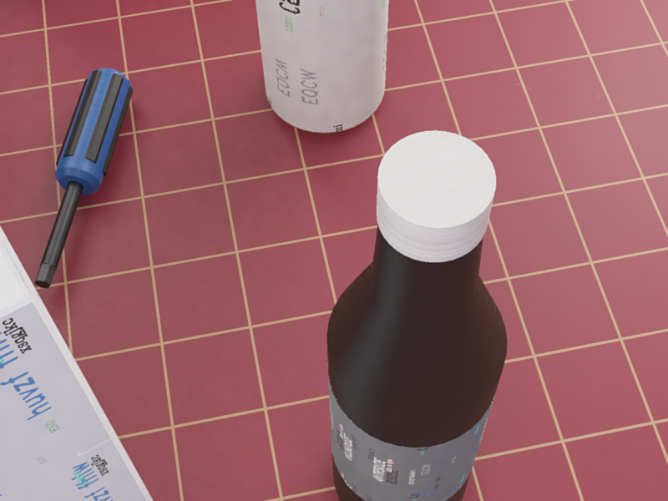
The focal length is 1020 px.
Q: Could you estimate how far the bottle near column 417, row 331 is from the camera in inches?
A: 11.8 inches.
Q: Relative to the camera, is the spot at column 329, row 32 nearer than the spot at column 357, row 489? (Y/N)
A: N.
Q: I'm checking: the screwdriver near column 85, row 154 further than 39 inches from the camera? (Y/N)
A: N.
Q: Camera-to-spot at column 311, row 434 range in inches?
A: 18.4 inches.
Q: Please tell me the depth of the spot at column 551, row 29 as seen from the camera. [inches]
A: 23.3 inches.
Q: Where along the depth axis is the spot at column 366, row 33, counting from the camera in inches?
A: 19.5 inches.
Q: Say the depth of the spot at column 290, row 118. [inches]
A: 21.6 inches.
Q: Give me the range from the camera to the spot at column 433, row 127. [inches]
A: 21.9 inches.
